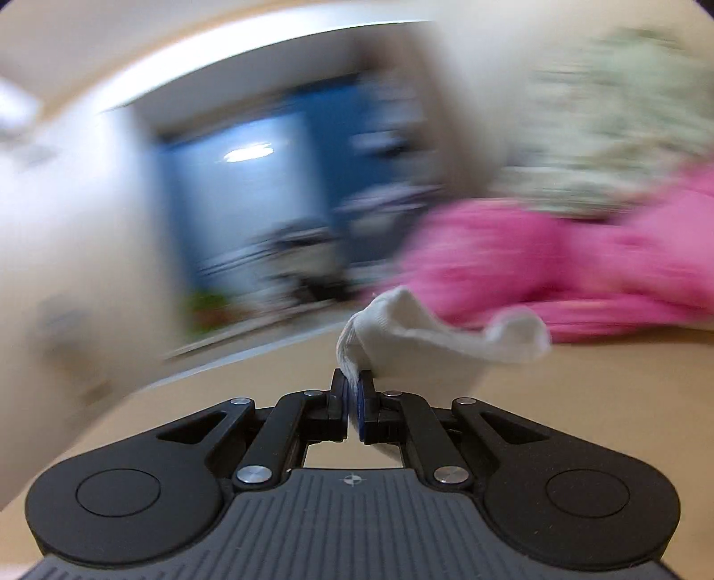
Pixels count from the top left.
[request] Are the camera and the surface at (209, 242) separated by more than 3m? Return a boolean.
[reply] False
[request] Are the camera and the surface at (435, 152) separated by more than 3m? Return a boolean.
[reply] False
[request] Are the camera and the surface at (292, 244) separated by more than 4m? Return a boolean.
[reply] False
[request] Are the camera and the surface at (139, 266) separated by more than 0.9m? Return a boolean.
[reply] True
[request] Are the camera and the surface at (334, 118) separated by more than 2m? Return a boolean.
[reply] True
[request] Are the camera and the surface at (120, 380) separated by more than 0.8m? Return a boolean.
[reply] True
